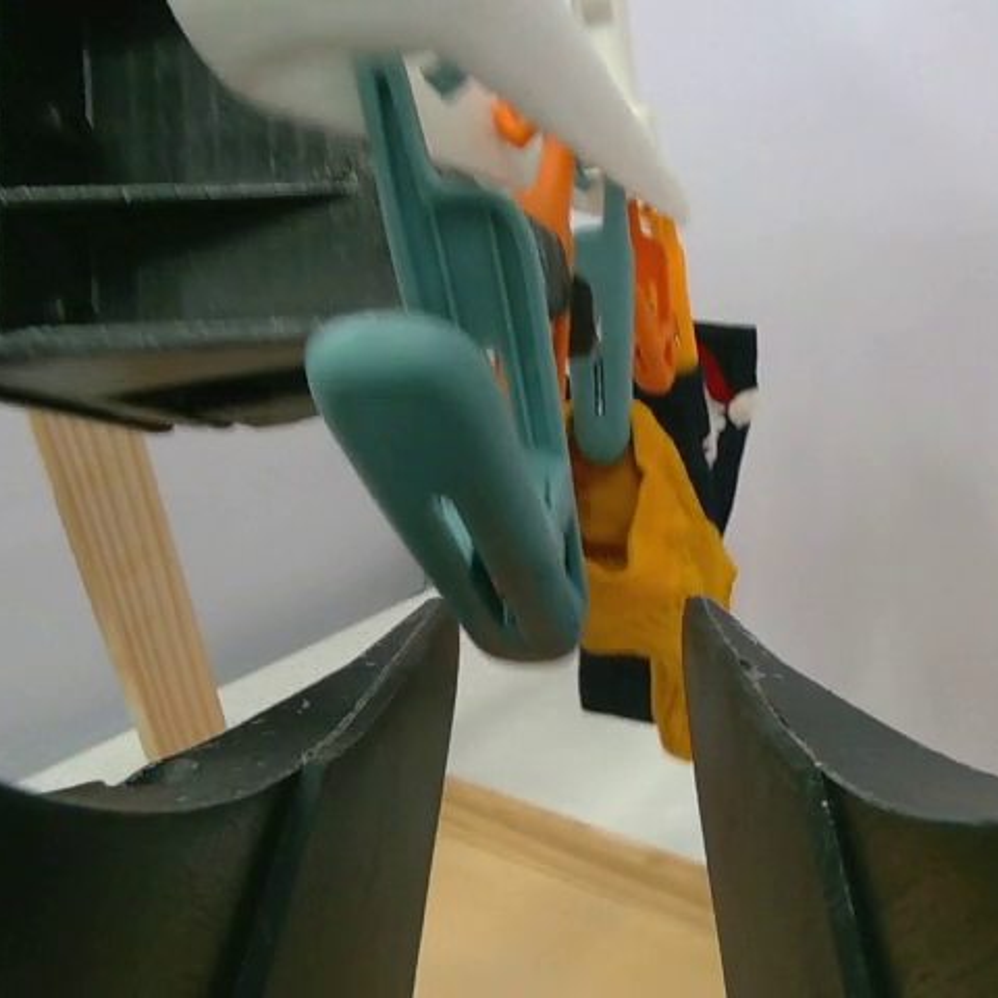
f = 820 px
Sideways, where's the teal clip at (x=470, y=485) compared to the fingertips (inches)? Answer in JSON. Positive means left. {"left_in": 0.3}
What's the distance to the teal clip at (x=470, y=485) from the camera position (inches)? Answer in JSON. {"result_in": 3.3}
